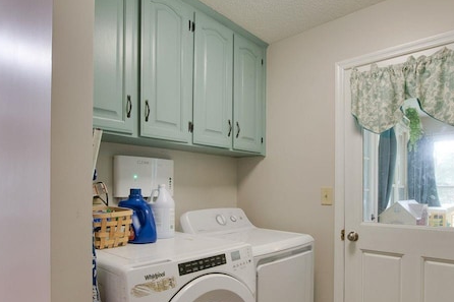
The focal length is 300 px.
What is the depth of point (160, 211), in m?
1.604
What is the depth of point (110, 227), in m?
1.313
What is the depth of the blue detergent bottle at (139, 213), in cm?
147.1
